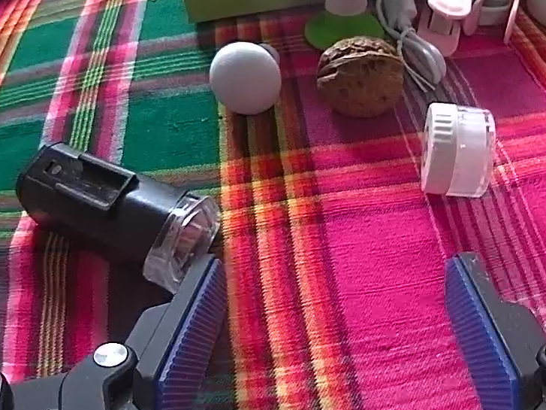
> If the column index for the black cylinder near (x=115, y=209) were accidentally copied from the white ball, would it be too large or too small, with columns numbered left to right?
Too large.
> Turning the picture a quarter turn clockwise, is the black cylinder near (x=115, y=209) then above or below the white ball?
Above.
